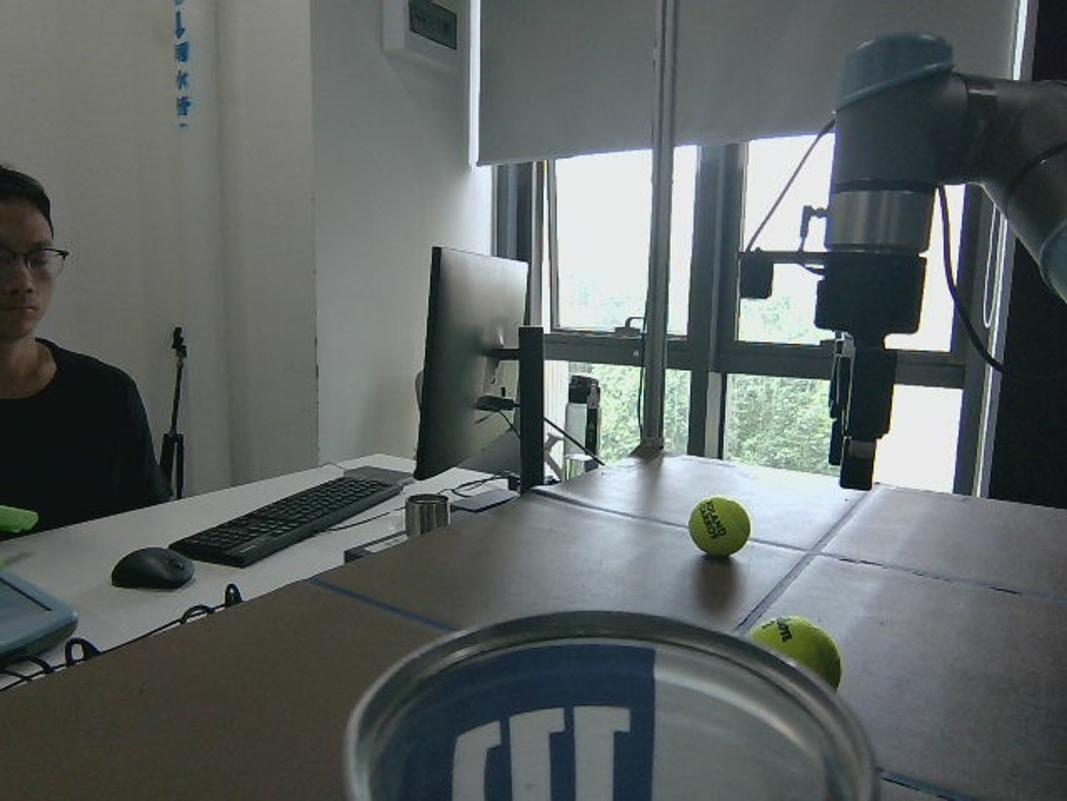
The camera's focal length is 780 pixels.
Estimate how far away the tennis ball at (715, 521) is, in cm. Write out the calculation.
True size ≈ 6.5 cm
Endpoints: (698, 504), (740, 546)
Apparent size = sqrt((740 - 698)^2 + (546 - 504)^2) = 59 px
Depth = focal length * true size / apparent size = 780 * 6.5 / 59 = 85.9 cm
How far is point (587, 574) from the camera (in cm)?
81.9
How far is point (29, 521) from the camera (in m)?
1.137
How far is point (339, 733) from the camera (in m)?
0.518
